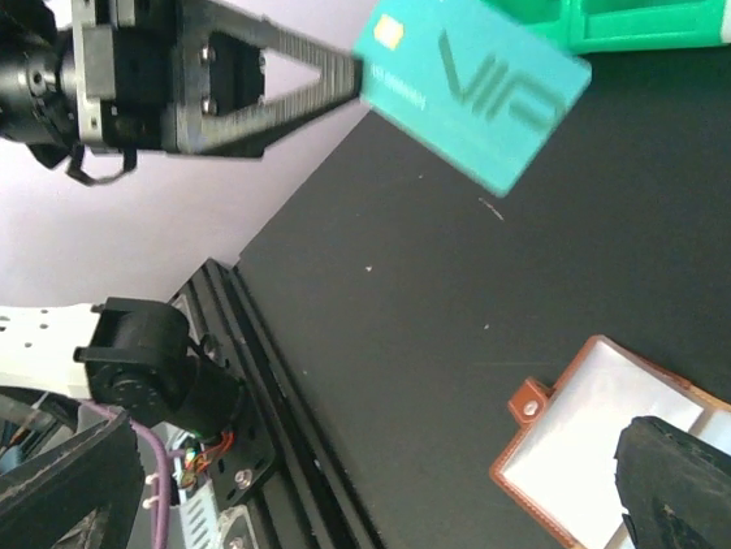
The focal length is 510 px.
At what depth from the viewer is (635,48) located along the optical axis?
395mm

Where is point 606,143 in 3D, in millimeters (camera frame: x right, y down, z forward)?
(186, -101, 389)

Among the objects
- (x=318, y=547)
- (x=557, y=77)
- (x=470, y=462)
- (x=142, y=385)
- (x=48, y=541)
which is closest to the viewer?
(x=48, y=541)

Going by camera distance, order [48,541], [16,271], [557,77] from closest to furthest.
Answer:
1. [48,541]
2. [557,77]
3. [16,271]

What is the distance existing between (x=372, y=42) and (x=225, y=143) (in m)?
0.074

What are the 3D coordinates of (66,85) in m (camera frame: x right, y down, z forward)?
(-0.138, -0.088, 0.232)

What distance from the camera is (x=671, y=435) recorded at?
0.083 m

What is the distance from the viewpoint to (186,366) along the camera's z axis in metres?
0.427

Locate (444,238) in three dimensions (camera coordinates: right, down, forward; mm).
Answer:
(69, -32, 448)

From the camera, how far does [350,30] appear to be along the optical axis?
696mm

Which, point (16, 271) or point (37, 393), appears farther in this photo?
point (37, 393)

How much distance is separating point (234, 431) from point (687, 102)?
450 millimetres

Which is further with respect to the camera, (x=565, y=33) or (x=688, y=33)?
(x=565, y=33)

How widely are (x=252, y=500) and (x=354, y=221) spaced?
0.292m

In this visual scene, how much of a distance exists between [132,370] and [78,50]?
0.851 ft

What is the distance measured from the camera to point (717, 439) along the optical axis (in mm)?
237

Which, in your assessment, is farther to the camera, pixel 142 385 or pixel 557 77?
pixel 142 385

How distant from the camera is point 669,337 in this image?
0.925ft

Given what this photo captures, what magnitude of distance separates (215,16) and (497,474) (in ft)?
0.880

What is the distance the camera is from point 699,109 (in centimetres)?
35.2

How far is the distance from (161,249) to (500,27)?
2.070 feet

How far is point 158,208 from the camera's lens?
2.268 ft

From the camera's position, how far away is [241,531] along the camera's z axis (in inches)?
15.67
